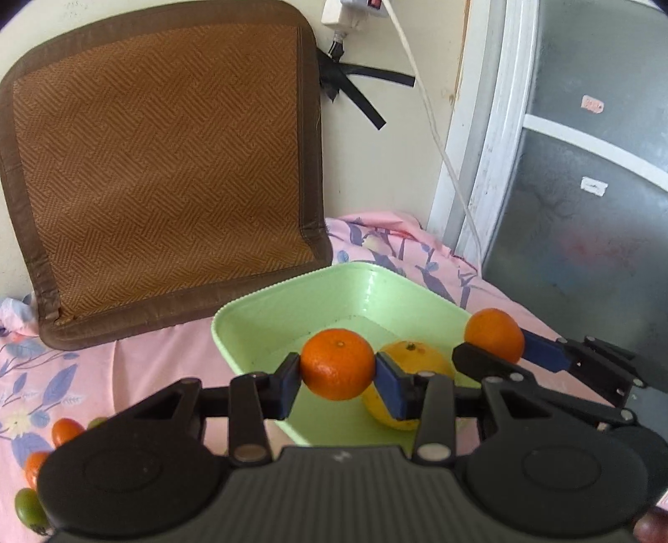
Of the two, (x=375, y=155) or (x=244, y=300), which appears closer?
(x=244, y=300)

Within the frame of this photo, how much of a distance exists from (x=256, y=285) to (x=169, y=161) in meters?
0.17

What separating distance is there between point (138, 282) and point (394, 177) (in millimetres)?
402

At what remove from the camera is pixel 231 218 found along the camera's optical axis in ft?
1.14

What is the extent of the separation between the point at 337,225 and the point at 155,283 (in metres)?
0.25

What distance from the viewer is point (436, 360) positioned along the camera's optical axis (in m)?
0.19

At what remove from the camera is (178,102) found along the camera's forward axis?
0.24 m

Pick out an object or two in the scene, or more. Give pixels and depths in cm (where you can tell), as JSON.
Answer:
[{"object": "white cable", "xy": [437, 138]}, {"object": "light green tray", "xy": [267, 309], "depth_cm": 24.7}, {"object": "orange mandarin", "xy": [337, 362], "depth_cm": 12.9}, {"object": "yellow-orange citrus", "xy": [411, 355], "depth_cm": 18.5}, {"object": "grey door", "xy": [585, 188], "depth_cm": 32.2}, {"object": "brown woven cushion", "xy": [163, 166], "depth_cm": 27.0}]

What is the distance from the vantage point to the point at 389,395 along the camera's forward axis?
11.6 centimetres

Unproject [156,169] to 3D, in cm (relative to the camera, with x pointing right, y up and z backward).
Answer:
(-19.4, 12.3, -26.7)

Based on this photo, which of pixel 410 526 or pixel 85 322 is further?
pixel 85 322

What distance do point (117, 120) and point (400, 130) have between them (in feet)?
1.28

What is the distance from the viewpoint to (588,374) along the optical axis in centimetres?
14.2

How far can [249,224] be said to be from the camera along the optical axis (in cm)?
36.4

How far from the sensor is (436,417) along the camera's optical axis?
74 millimetres

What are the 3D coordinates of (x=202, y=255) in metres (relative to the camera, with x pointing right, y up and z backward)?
(-0.165, 0.038, -0.343)

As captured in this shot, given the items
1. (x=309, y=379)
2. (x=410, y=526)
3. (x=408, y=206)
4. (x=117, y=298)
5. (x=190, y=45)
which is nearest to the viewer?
(x=410, y=526)

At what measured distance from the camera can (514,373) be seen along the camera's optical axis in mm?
130
